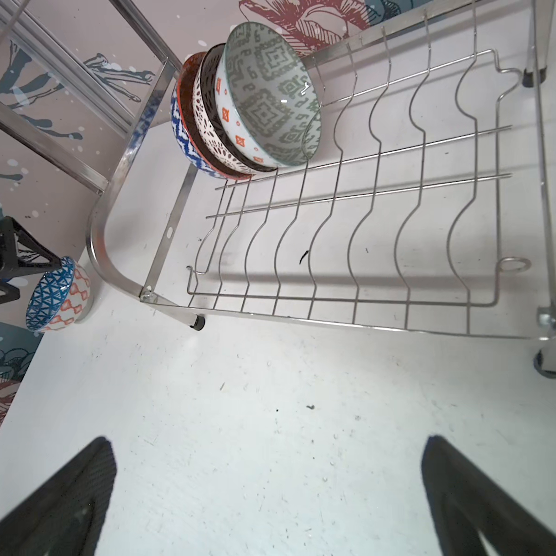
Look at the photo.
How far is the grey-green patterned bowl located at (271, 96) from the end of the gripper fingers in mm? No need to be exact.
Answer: 323 mm
